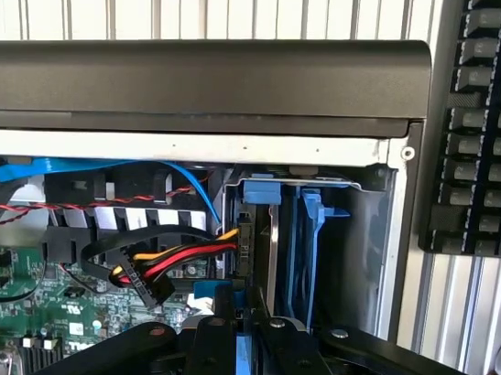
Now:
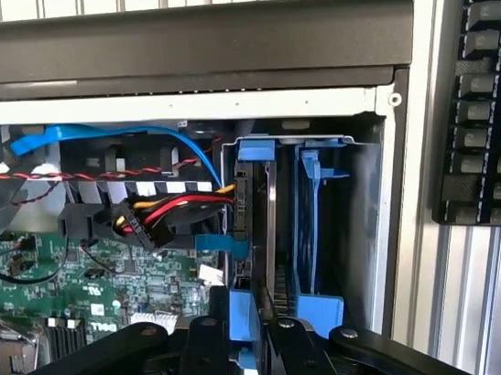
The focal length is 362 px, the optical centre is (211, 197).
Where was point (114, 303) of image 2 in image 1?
[94, 322]
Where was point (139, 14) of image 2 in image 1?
[143, 43]
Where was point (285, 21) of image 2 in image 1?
[299, 65]
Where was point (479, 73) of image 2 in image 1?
[470, 108]
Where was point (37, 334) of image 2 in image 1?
[9, 353]
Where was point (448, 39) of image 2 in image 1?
[441, 70]
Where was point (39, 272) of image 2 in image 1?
[14, 288]
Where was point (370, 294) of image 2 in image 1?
hidden
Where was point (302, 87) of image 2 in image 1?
[313, 134]
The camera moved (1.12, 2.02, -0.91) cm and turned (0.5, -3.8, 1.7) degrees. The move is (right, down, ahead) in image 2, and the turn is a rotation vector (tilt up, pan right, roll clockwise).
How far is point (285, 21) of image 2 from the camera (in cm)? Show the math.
Match in image 1: (299, 65)
Lens distortion: small
With the camera's turn undone = (299, 65) rotated by (-0.5, 3.8, -1.7) degrees = (321, 63)
Shift in y = 63 - 21 = 42 px
Pixels from centre = 63 - 197 = -134 px
Depth = (focal length × move down - pixels from centre × move ahead) / shift = (362 × 2.02 - (-134) × (-0.91)) / 42 = (731.24 - 121.94) / 42 = 609.3 / 42 = 14.5 cm
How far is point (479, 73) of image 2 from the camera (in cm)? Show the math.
Match in image 1: (470, 108)
Lens distortion: small
With the camera's turn undone = (470, 108) rotated by (-0.5, 3.8, -1.7) degrees = (505, 98)
Shift in x = 505 - 479 = 26 px
Pixels from centre = 505 - 211 = 294 px
Depth = (focal length × move right - pixels from centre × move ahead) / shift = (362 × 1.12 - 294 × (-0.91)) / 26 = (405.44 - (-267.54)) / 26 = 672.98 / 26 = 25.9 cm
